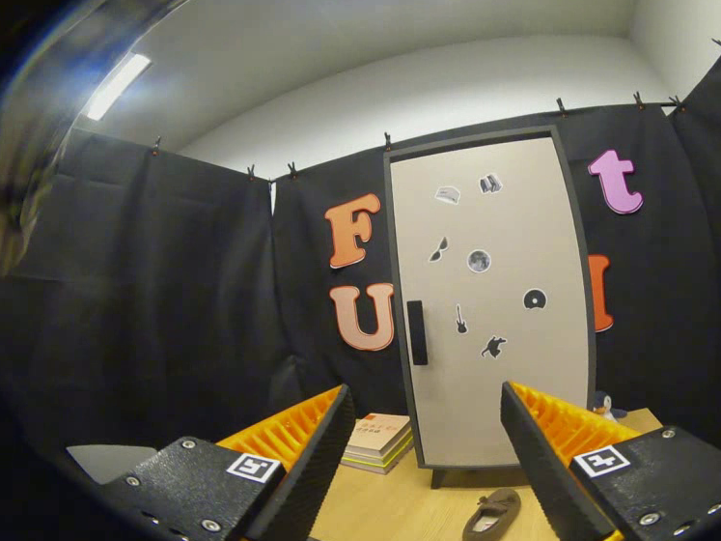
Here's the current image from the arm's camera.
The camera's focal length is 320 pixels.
Estimate the distance from the camera to the shut shoe cabinet door @ (x=492, y=301).
About 52.9 cm

What depth does the camera see the point at (x=366, y=357) at?
About 123.1 cm

What's the 3D distance the shut shoe cabinet door @ (x=492, y=301) to the point at (x=366, y=357)?
About 80.9 cm

If I'm looking through this camera, how far away is the point at (x=202, y=250)?
About 115.9 cm

Need depth of the point at (x=280, y=384) from the camera.
About 124.8 cm

which of the point at (x=509, y=338) and the point at (x=318, y=288) does the camera see from farther away
The point at (x=318, y=288)

